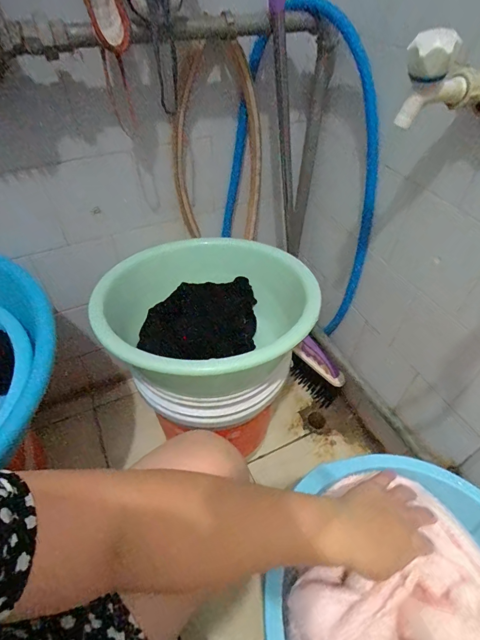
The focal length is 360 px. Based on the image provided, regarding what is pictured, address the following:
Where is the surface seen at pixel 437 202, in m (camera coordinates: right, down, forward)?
(0.293, -0.175, 0.537)

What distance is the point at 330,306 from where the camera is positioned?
850mm

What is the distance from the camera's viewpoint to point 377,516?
0.34 m

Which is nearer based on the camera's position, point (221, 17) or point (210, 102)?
point (221, 17)

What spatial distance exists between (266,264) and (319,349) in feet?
0.97

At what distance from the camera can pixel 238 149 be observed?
698 millimetres

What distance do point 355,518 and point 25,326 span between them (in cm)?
68.3

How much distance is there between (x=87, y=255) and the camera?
743mm

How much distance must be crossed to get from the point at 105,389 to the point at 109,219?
0.45 metres

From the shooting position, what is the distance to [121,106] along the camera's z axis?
0.53 metres

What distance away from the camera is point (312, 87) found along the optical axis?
633mm

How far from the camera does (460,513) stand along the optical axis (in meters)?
0.51

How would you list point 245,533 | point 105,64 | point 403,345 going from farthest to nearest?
point 403,345 > point 105,64 > point 245,533

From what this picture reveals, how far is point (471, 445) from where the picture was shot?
0.61 meters

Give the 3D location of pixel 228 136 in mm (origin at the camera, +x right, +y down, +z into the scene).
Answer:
(-22, -347, 685)

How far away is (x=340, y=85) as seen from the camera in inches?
25.05

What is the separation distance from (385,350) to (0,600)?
698 mm

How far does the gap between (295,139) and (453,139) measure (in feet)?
0.97

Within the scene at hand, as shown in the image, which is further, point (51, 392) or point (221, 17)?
point (51, 392)

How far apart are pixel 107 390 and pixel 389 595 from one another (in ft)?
2.49

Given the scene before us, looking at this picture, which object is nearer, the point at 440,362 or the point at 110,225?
the point at 440,362

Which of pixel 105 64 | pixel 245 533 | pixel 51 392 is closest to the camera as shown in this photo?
pixel 245 533

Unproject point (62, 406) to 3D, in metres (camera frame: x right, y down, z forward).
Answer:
(-0.444, 0.217, 0.905)
